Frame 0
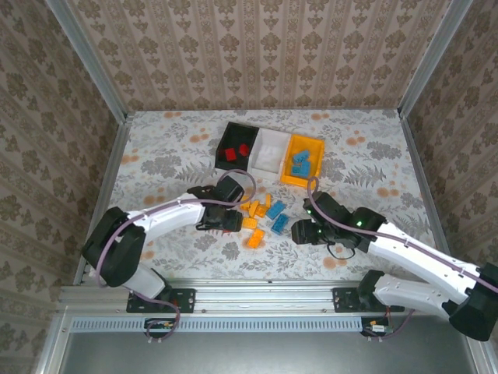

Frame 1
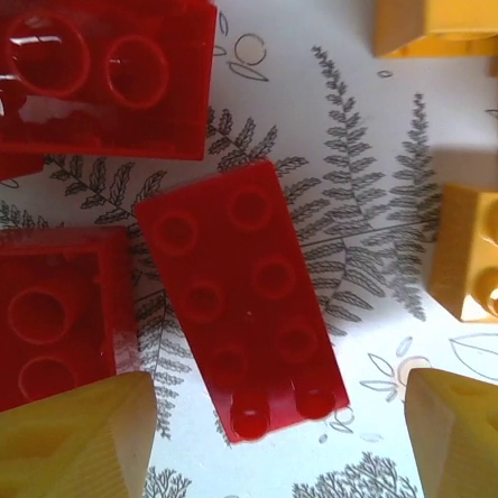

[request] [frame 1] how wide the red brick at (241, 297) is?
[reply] roughly 31 millimeters
